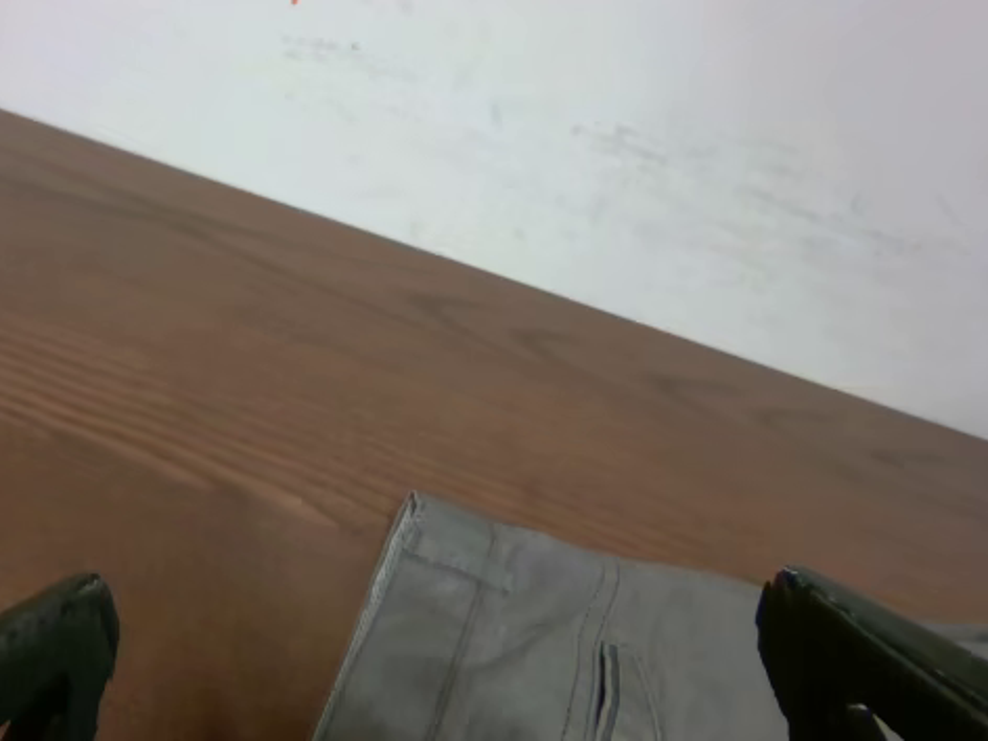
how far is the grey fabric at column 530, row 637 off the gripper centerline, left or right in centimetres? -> About 4.0 cm to the right.
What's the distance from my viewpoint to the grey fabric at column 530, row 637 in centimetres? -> Roughly 29.8 cm.
